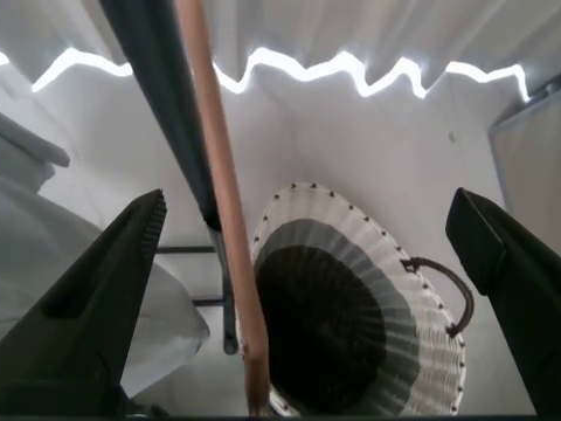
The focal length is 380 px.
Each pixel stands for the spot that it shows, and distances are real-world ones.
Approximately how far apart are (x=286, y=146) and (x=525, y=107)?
769 mm

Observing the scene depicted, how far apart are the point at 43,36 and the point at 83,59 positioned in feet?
0.396

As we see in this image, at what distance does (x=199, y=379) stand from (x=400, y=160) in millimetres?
872

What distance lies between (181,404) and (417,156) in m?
0.998

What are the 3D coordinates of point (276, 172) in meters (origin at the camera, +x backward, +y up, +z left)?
(-1.142, 0.116, 0.013)

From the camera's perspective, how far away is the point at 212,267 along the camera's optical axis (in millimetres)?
1041

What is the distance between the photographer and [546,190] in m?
1.093

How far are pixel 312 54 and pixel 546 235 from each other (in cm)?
87.3

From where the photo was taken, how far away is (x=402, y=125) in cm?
123.9

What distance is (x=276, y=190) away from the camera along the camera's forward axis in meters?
1.126

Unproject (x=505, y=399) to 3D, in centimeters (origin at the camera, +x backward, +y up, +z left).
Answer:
(-105.2, -52.8, -62.9)

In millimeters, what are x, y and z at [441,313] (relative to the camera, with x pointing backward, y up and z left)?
(-649, -177, -275)

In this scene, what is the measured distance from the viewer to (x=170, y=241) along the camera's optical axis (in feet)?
3.396

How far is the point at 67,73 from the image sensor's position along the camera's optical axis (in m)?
1.110

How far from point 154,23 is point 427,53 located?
119.6 cm

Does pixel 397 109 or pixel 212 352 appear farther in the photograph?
pixel 397 109

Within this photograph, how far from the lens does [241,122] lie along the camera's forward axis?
1.169 meters

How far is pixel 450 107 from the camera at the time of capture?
1.280 metres

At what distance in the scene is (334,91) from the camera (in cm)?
123.8
